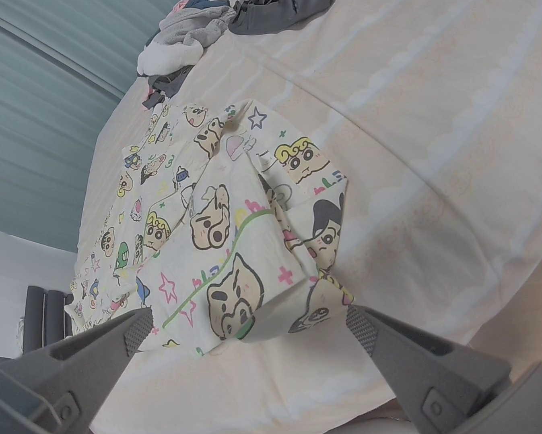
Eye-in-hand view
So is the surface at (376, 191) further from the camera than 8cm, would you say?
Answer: Yes.
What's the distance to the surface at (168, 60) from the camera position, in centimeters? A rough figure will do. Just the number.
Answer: 35
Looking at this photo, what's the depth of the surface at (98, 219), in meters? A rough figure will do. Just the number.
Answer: 0.42
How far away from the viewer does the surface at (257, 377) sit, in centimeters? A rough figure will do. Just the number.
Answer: 12
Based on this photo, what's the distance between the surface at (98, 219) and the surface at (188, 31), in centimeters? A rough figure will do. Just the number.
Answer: 51
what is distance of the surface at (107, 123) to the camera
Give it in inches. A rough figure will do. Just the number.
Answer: 36
